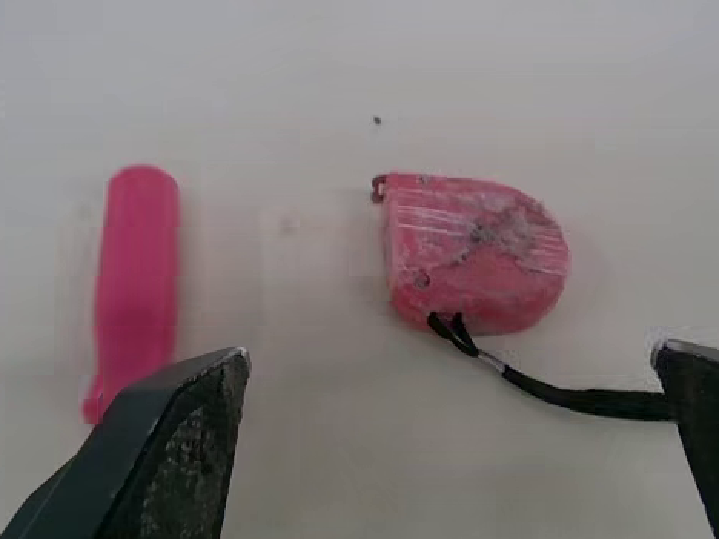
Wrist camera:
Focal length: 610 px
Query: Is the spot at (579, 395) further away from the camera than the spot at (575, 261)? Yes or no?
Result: no
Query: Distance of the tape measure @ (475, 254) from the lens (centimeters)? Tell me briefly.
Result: Looks like 17.3 cm.
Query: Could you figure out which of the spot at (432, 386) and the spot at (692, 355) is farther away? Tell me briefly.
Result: The spot at (432, 386).
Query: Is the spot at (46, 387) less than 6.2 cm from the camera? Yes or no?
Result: no
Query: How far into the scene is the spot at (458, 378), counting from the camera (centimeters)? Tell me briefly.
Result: Its depth is about 15.9 cm.
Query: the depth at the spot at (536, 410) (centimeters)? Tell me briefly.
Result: 15.2 cm, roughly.
